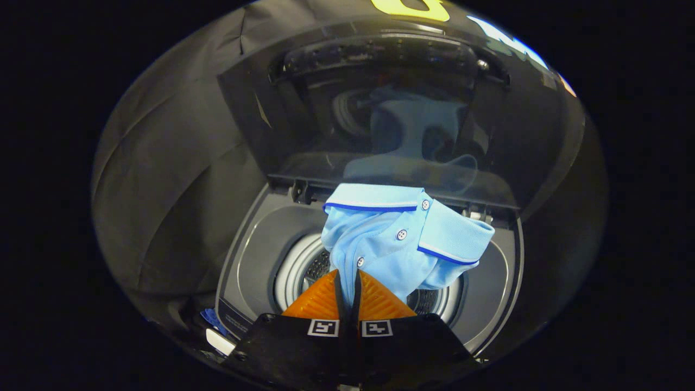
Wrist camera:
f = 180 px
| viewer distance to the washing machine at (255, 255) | 0.213 metres |
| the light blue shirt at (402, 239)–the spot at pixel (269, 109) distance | 0.187 metres |
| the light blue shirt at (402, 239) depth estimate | 0.136 metres |
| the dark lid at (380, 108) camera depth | 0.124 metres |
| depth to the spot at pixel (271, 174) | 0.225 metres |
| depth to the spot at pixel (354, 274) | 0.129 metres |
